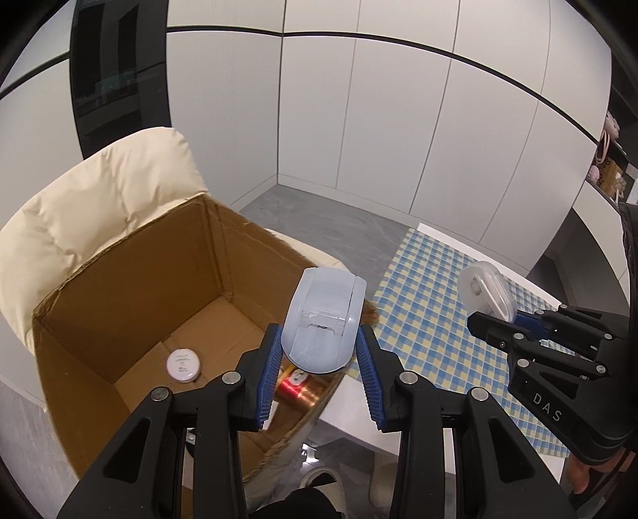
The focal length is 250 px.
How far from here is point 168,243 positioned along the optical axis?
296 mm

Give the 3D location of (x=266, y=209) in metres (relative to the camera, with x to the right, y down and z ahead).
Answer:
(-0.290, -0.332, 1.442)

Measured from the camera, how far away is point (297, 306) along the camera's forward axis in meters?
0.121

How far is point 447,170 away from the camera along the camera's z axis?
1.080 meters

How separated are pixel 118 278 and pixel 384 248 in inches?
48.65

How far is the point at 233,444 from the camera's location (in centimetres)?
5.0

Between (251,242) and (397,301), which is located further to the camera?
(397,301)

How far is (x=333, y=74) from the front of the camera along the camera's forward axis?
1.006 m

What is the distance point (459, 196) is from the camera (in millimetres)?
1130

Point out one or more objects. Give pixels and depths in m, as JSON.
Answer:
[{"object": "pale translucent plastic case", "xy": [323, 319], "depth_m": 0.119}, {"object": "open cardboard box", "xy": [132, 288], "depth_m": 0.272}, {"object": "small round white compact", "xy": [184, 360], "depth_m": 0.332}]

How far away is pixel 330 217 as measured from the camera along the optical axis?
4.727 ft

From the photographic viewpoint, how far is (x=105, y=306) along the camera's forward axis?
24.0 cm

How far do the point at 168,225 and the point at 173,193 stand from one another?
0.614ft

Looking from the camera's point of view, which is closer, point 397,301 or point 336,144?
point 397,301

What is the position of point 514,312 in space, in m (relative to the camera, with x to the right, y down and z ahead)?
(0.131, 0.031, 0.122)

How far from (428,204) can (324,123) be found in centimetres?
74.4

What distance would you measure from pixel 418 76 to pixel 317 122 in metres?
0.632

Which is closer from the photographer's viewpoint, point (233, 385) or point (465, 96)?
point (233, 385)
